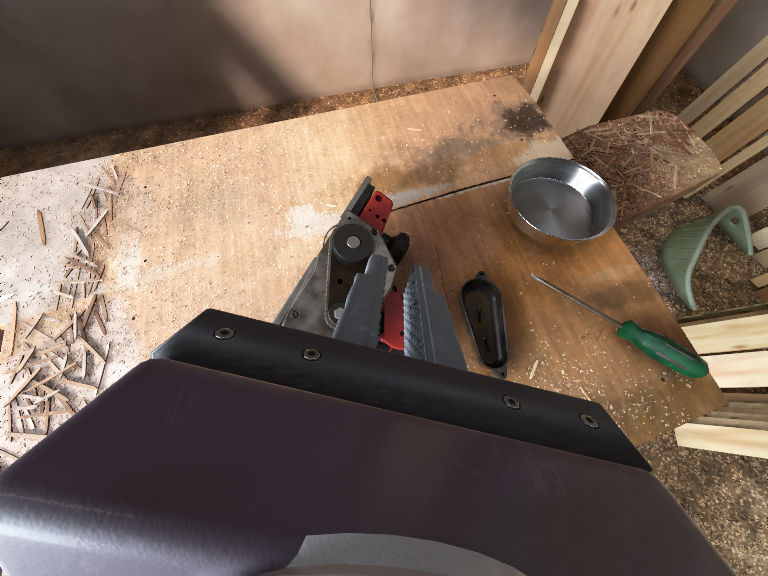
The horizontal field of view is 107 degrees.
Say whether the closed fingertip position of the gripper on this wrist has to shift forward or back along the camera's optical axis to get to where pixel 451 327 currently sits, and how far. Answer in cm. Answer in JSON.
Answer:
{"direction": "back", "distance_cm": 6.6}

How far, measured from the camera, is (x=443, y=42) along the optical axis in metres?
1.59

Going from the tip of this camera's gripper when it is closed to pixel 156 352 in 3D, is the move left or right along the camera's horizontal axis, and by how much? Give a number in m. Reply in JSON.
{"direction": "left", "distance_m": 0.053}

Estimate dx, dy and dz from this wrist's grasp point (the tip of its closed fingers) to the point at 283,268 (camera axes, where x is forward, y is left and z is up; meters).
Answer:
(0.221, 0.151, 0.021)

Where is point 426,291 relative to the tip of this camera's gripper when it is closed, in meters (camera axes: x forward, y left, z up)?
(-0.041, -0.014, -0.009)

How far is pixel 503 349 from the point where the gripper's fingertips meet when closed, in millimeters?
235

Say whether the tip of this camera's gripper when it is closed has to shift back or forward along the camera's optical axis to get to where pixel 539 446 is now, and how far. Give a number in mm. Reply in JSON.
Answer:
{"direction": "back", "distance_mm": 125}

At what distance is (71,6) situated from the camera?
3.705ft

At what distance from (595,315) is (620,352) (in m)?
0.05

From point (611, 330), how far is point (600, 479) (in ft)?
1.35

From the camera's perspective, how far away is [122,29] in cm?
122.4

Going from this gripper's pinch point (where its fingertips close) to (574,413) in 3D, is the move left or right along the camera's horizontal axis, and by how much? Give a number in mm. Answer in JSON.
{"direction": "right", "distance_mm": 41}

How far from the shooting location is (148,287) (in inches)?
15.51

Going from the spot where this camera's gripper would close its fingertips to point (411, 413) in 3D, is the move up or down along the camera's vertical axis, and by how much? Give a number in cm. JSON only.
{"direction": "down", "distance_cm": 3.3}

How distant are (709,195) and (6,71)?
3291 millimetres

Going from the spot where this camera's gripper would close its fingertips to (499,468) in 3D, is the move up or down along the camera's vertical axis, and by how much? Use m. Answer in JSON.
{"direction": "down", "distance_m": 0.040}

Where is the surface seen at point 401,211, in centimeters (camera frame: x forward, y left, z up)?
(44.4, -2.7, 11.9)

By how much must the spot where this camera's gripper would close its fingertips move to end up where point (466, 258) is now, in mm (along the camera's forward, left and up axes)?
(229, -112, 36)

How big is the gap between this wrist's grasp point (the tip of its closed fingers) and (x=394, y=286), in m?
0.15

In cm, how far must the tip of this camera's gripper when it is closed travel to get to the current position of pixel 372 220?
15.9
